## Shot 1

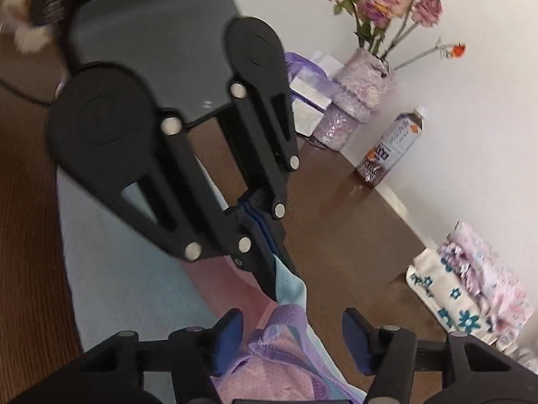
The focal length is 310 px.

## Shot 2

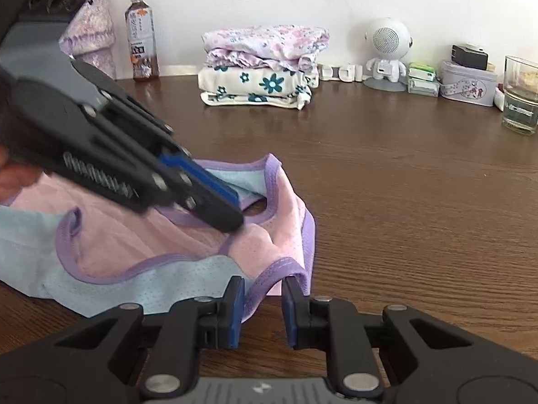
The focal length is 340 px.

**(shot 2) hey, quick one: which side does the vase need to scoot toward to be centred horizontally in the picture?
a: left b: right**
b

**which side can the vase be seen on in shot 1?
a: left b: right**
b

